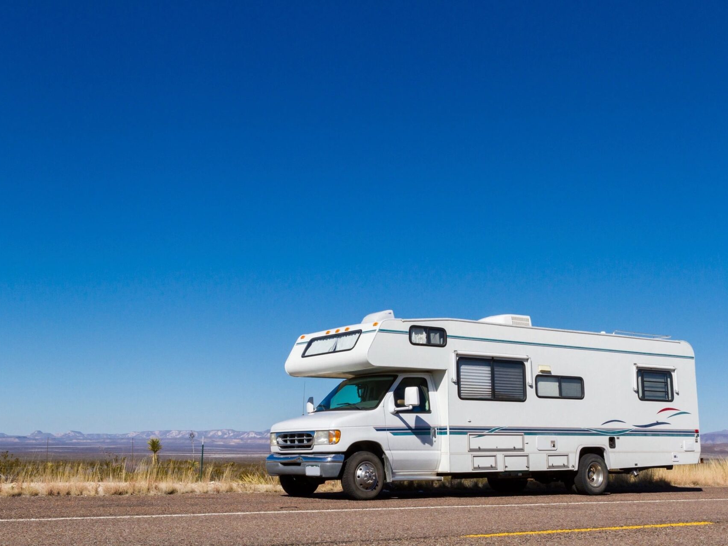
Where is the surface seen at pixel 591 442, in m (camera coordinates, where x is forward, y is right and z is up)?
(16.07, 4.51, -3.35)

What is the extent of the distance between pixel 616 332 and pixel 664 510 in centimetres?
594

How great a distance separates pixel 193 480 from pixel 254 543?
991 centimetres

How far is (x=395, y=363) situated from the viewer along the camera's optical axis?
13.8 metres

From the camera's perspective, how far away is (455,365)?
47.5 ft

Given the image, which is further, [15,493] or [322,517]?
[15,493]

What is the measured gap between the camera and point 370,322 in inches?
552

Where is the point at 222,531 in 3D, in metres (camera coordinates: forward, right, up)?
(8.53, -1.49, -2.72)

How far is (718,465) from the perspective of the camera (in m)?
22.5

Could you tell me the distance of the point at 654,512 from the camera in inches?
451

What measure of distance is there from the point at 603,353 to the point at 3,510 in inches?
453

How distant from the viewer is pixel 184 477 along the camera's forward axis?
1710cm

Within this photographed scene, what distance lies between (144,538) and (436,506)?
5.29 metres

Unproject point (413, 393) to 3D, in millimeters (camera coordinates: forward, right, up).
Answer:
(13400, 824, -1986)

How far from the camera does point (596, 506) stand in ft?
40.0

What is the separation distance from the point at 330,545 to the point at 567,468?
29.8ft

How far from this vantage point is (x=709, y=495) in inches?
607

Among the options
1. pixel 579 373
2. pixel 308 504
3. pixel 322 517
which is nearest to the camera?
pixel 322 517

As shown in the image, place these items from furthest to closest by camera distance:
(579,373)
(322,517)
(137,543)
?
(579,373), (322,517), (137,543)

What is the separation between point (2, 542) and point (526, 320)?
10.8 meters

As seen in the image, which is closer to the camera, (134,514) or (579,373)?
(134,514)

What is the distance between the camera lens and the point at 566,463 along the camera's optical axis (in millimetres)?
15641

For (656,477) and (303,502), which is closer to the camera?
(303,502)
